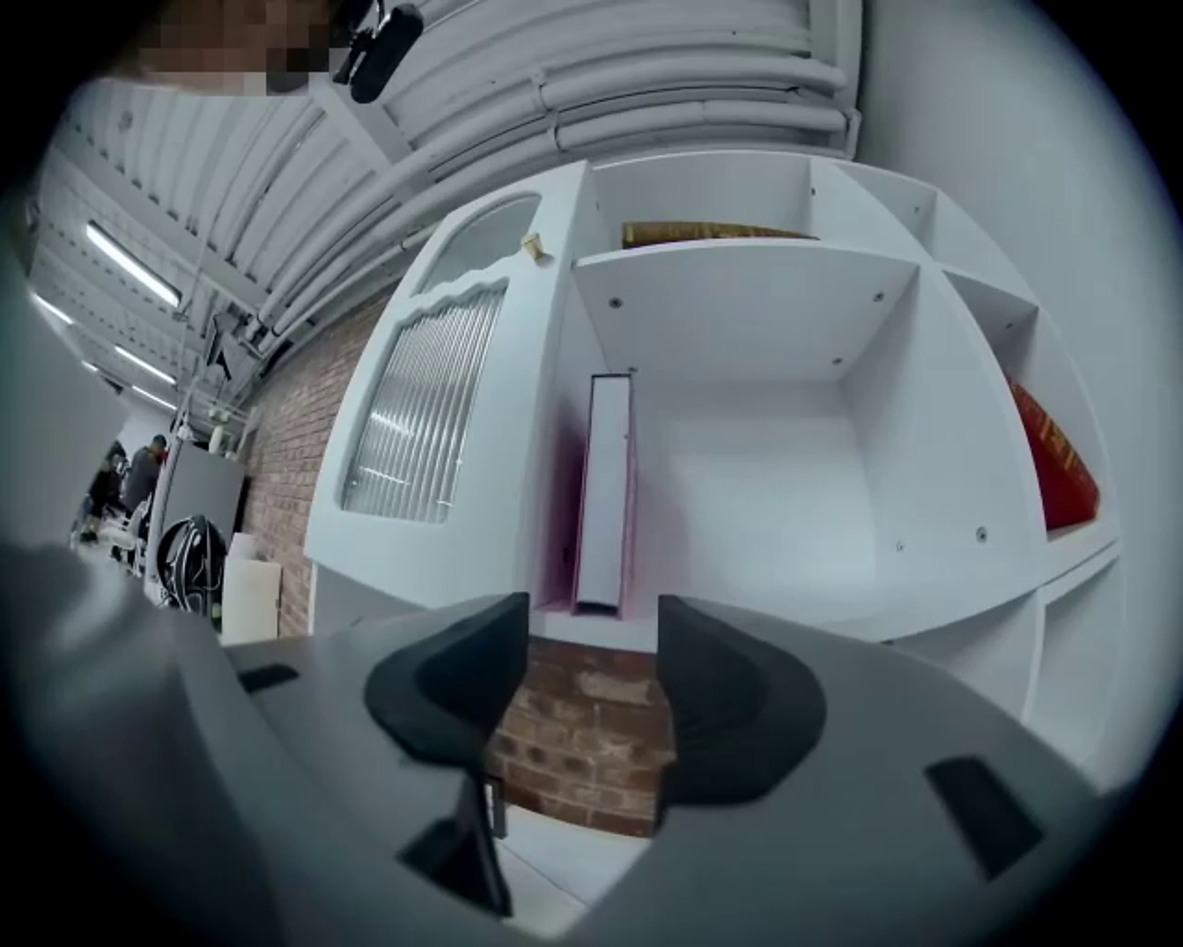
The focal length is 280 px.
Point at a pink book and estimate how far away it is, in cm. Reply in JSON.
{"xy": [605, 491], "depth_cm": 17.5}
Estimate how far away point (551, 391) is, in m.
0.202
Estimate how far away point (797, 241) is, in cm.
19.1
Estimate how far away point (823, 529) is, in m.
0.314
